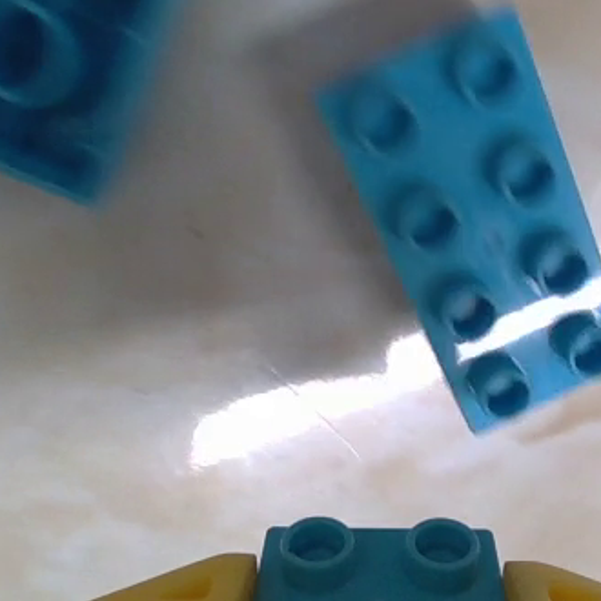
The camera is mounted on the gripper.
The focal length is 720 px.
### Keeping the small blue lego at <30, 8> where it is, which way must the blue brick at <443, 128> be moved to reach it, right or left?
left

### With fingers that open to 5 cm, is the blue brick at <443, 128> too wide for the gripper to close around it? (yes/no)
no

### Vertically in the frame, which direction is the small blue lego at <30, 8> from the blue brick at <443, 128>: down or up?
up

